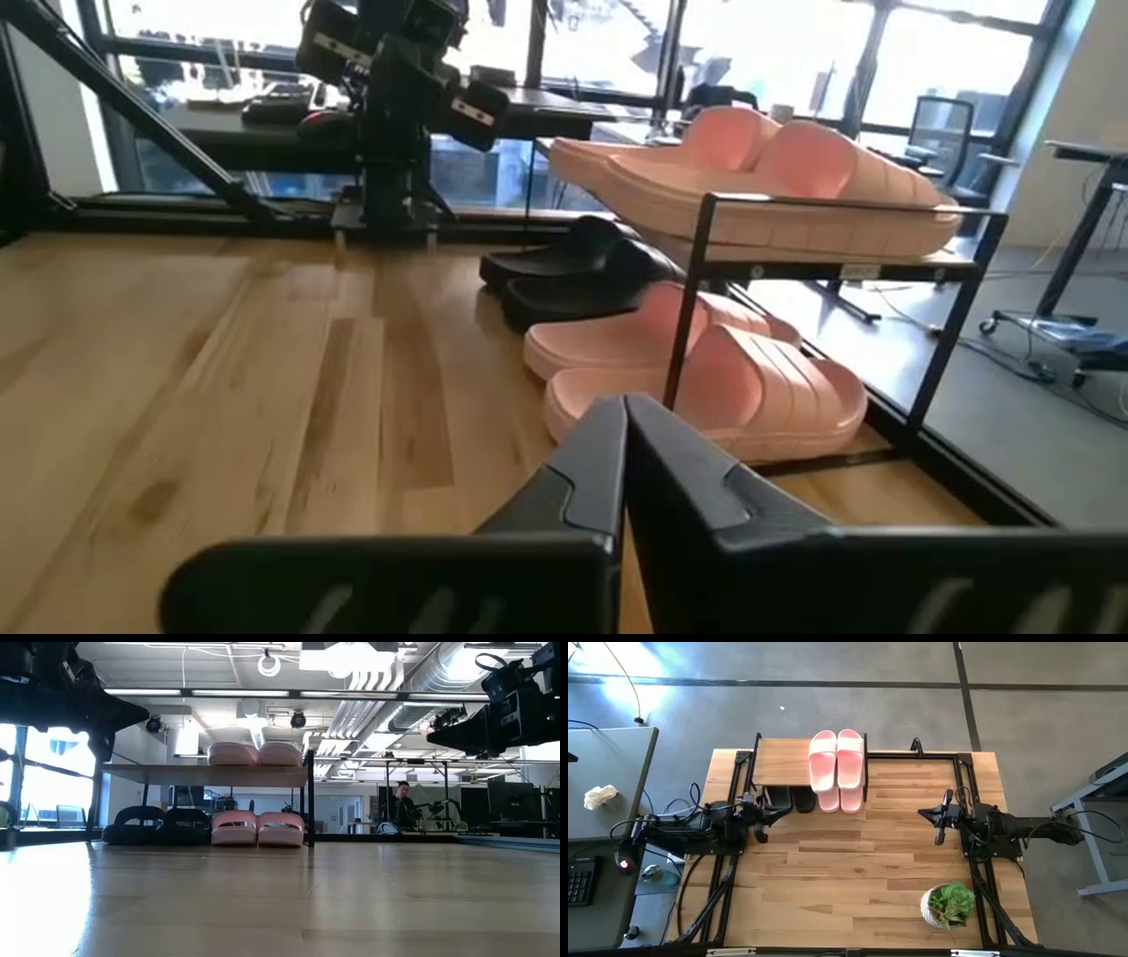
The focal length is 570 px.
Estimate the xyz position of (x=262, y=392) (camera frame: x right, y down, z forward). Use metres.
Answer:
(-0.209, 0.050, 0.378)

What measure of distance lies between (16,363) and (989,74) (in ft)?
18.772

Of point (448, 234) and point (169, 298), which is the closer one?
point (169, 298)

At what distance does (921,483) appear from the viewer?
38.2 cm

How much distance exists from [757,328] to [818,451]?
4.36 inches

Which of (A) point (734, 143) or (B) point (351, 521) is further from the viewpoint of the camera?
(A) point (734, 143)

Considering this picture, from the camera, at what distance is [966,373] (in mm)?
2626

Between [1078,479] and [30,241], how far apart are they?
2734mm

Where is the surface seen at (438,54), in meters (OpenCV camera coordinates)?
(-0.125, -0.242, 0.520)

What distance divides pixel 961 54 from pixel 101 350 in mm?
5540

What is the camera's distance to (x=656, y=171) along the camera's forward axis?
342mm

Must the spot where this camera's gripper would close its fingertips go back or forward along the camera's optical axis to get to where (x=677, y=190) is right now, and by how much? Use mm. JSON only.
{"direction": "forward", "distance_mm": 194}

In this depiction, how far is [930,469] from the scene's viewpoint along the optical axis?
397 mm

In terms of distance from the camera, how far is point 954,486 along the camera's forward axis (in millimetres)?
379

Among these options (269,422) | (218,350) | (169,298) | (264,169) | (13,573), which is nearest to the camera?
(13,573)

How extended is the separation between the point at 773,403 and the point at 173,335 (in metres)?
0.441

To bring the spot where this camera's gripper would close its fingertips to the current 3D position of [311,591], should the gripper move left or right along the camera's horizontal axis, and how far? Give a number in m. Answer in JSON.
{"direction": "left", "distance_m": 0.027}

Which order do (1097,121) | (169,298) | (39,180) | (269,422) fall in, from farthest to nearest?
(1097,121) → (39,180) → (169,298) → (269,422)

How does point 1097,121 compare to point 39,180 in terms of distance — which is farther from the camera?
point 1097,121

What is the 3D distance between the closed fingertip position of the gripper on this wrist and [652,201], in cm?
21.6

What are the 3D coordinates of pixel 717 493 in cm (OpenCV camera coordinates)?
(1.7, 2.0, 6.7)

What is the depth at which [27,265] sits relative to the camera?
20.03 inches

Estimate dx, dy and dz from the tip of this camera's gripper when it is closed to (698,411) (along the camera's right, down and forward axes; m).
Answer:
(0.074, 0.044, 0.278)

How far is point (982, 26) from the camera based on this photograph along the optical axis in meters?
4.264

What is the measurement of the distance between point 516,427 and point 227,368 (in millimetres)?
210

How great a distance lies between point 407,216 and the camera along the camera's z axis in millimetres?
694

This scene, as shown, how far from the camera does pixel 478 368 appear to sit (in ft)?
1.447
